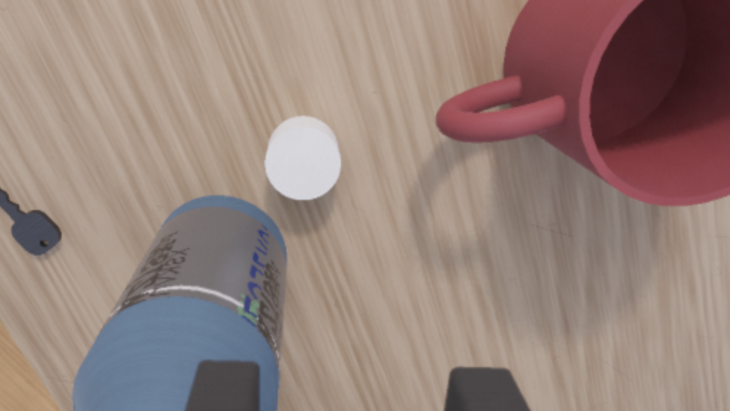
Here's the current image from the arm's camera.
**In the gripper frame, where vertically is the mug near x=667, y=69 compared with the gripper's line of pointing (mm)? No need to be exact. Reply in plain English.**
To bring the jaws onto the mug near x=667, y=69 vertically in the wrist view, the gripper should travel 36 mm up.

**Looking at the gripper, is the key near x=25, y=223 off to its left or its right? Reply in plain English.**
To reach the key near x=25, y=223, the hand has to go left.

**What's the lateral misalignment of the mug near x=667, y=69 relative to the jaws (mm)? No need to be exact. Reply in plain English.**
Centering the tool tip on the mug near x=667, y=69 calls for a sideways translation of 139 mm right.

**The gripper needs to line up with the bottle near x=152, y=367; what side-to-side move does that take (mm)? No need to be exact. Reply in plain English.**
The off-center distance of the bottle near x=152, y=367 from the gripper centerline is 50 mm left.

